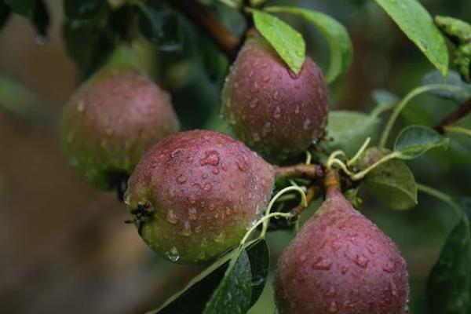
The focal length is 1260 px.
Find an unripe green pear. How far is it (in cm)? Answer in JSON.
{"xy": [197, 195], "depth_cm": 47.4}
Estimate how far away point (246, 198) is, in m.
0.483
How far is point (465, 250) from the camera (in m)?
0.582
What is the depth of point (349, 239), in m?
0.471
